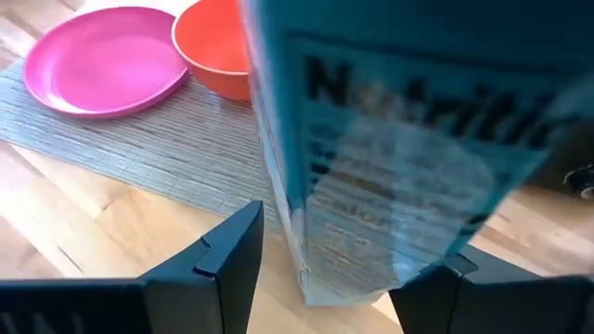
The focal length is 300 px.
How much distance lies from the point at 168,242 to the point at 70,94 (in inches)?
8.93

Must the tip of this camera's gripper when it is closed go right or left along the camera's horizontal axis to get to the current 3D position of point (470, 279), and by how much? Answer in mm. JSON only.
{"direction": "right", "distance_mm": 23}

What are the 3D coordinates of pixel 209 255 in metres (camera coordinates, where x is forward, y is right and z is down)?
(0.066, -0.019, 0.019)

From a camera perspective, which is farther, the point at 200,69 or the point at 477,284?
the point at 200,69

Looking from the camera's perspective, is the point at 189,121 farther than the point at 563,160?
Yes

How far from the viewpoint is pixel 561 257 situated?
0.281 meters

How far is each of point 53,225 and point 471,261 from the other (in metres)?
0.336

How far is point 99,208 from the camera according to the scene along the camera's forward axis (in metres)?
0.286

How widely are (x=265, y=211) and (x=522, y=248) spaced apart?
246mm

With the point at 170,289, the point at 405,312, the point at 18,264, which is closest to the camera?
the point at 170,289

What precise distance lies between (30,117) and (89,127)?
0.071 metres

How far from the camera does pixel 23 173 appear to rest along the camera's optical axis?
30.1 cm

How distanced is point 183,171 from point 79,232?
0.347 ft

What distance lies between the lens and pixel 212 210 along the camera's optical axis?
290 millimetres

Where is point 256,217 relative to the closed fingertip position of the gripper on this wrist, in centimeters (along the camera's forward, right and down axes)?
(-1.9, -2.2, -0.4)

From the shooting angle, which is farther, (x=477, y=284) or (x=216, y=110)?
(x=216, y=110)

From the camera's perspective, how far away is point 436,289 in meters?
0.069

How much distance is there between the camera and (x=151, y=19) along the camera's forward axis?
40.0cm

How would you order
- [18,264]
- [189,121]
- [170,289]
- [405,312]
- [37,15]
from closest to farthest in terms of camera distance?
[170,289]
[405,312]
[18,264]
[189,121]
[37,15]

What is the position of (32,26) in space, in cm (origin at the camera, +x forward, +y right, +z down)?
(42.0, -36.9, -19.8)

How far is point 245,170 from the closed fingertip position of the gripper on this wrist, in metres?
0.215

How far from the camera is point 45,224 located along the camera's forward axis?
0.275 m

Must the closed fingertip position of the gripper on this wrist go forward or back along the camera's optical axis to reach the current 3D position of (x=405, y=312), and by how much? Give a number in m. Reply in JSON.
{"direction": "back", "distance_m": 0.026}

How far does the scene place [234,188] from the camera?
0.303 m

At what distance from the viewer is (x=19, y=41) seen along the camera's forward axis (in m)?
0.403

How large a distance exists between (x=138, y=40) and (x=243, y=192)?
268mm

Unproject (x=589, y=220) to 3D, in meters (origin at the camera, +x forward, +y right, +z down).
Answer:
(0.300, 0.295, 0.053)
